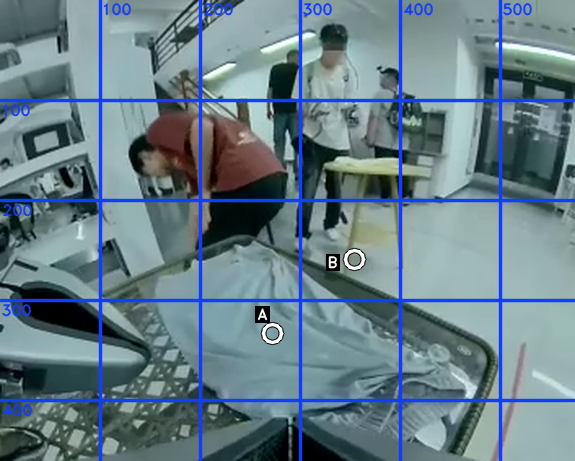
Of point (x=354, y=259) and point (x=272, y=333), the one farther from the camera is point (x=354, y=259).
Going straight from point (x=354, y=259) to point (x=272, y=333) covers 165 cm.
